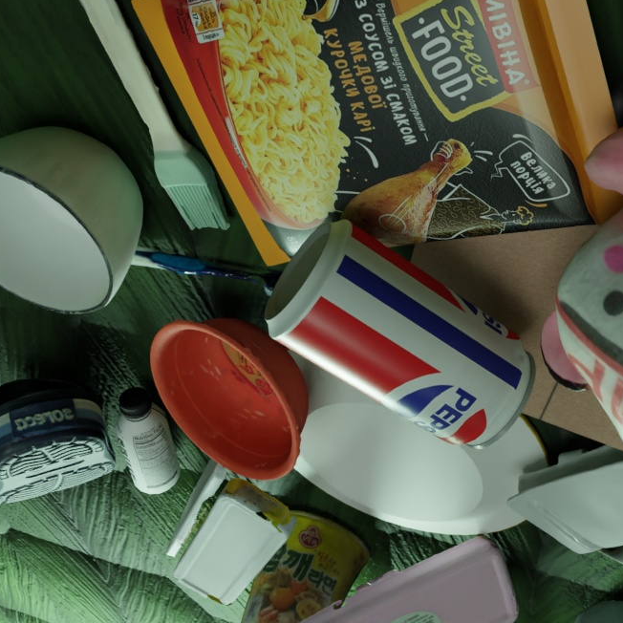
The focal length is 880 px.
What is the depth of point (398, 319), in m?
0.423
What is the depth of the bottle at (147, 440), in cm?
72.7
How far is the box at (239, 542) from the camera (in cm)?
72.7
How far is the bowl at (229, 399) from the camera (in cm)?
60.7
